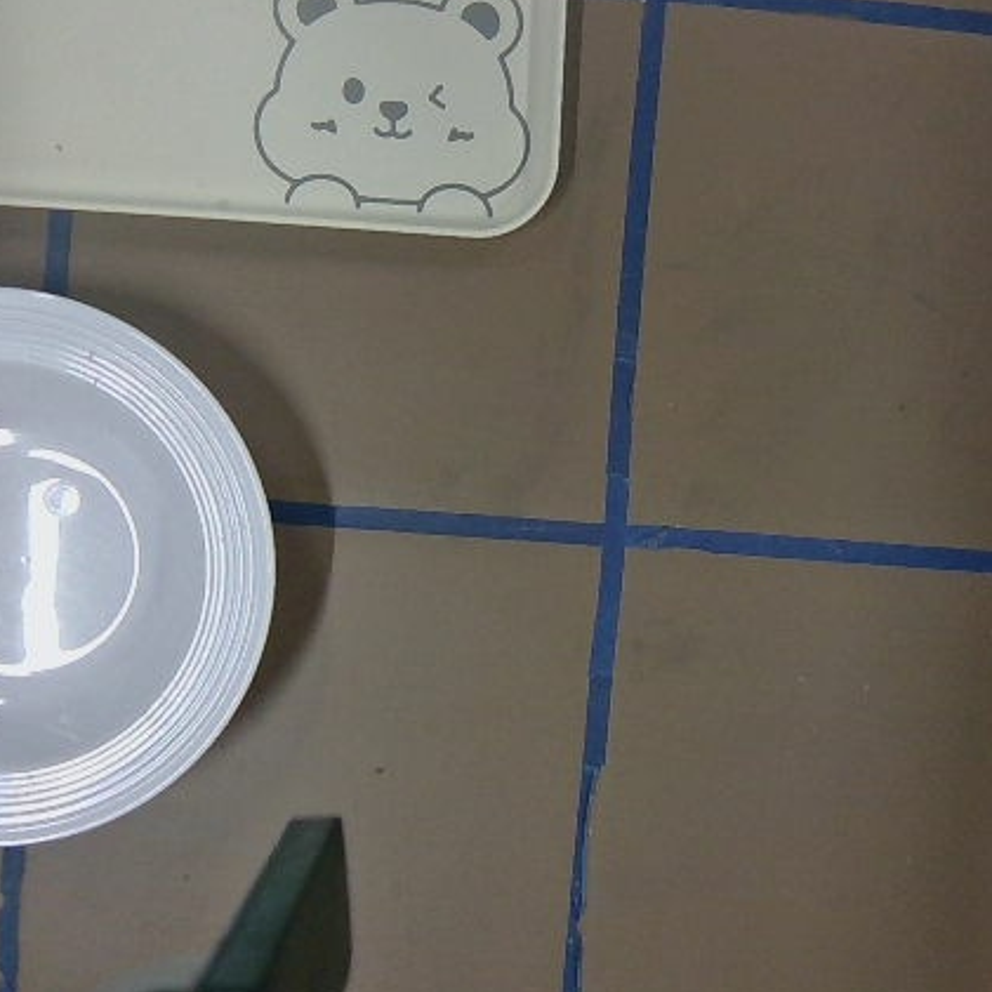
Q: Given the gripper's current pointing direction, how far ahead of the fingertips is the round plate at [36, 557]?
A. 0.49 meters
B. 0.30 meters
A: B
